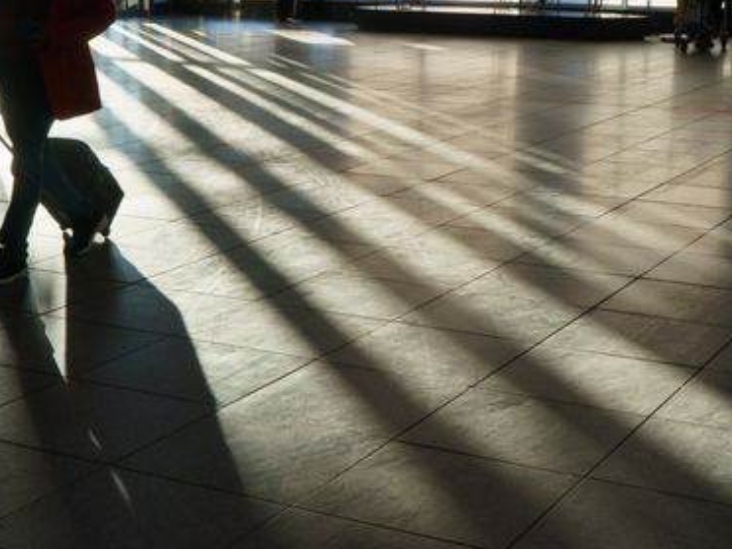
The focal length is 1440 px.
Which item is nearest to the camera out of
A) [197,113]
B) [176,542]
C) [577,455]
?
[176,542]

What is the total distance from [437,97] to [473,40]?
7.72m

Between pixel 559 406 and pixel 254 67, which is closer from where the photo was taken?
pixel 559 406

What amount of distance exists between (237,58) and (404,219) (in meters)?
10.3

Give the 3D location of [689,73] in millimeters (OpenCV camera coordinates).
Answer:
(3553, -2205, 15867)

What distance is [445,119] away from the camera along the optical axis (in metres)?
11.8

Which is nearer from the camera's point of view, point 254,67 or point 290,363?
point 290,363

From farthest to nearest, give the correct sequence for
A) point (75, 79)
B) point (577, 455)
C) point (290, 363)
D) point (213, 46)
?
1. point (213, 46)
2. point (75, 79)
3. point (290, 363)
4. point (577, 455)

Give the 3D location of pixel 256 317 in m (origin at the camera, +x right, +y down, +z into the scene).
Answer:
(-0.43, 0.17, 5.70)

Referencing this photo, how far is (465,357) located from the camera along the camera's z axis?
5.20m

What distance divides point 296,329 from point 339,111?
6.97 m

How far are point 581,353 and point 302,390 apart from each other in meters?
1.10

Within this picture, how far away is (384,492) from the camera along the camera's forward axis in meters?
3.91

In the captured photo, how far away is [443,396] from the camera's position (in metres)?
4.75

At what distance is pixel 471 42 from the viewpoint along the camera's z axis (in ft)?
67.1

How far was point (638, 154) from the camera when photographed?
32.7 ft

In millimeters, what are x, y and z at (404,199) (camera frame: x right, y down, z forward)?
(220, -429, 8267)

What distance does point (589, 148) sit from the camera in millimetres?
10228

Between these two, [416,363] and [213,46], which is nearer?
[416,363]

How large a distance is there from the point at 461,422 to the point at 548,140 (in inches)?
251

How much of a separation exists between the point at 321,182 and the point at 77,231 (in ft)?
8.14

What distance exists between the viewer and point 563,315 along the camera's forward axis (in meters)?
5.78

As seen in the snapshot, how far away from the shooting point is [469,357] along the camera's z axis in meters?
5.20
